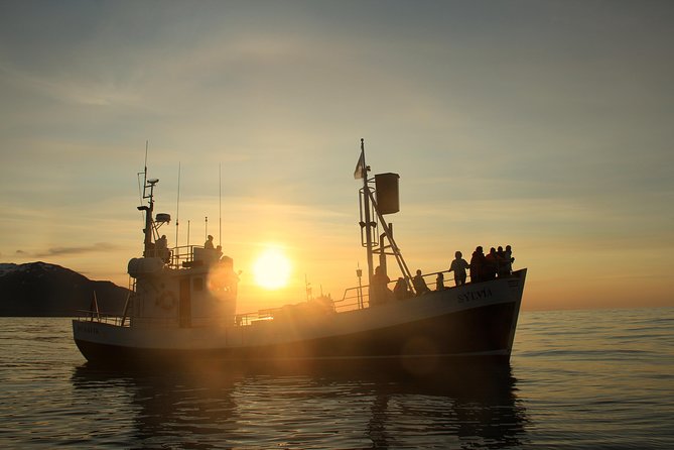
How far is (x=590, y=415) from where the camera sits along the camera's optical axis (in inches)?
516

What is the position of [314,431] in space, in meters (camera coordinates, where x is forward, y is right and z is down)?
(11.76, -0.49, 4.59)

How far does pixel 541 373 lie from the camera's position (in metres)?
21.6

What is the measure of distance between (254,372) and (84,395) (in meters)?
7.23

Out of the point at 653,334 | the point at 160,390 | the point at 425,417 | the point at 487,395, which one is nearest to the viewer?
the point at 425,417

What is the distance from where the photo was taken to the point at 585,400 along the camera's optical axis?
602 inches

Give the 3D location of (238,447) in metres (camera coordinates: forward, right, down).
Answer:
(10.58, -1.98, 4.45)

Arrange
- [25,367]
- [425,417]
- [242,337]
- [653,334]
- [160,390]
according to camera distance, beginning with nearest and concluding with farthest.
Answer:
[425,417] < [160,390] < [242,337] < [25,367] < [653,334]

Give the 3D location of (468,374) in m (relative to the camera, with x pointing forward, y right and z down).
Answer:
(19.88, 4.97, 5.64)

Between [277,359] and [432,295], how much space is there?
7744 mm

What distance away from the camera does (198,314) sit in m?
27.1

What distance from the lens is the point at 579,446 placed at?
10.2m

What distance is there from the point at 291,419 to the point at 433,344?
31.5ft

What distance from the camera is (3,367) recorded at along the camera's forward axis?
28.4 metres

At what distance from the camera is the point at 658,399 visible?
1515cm

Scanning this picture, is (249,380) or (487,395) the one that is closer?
(487,395)

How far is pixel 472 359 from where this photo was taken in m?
21.4

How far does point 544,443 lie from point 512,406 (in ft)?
12.8

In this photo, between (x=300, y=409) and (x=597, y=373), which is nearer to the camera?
(x=300, y=409)

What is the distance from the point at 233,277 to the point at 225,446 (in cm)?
1814

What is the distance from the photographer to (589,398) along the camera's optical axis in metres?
15.6

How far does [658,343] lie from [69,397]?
3632 centimetres

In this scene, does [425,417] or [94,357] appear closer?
[425,417]
